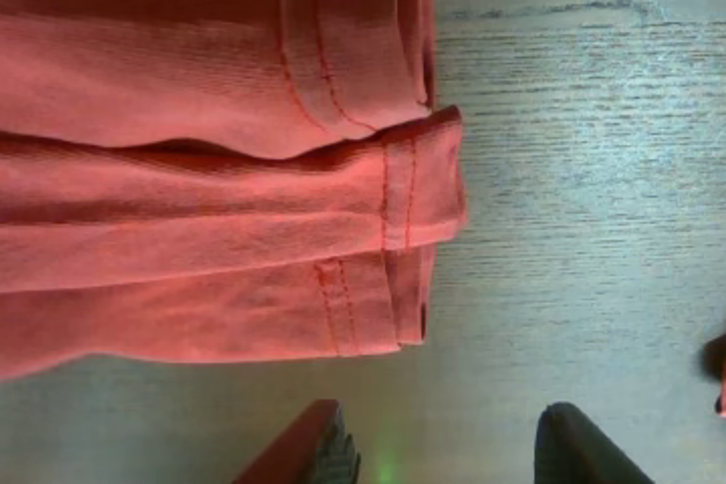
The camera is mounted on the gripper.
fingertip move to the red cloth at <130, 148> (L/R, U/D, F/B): left 7 cm, up 2 cm, forward 6 cm
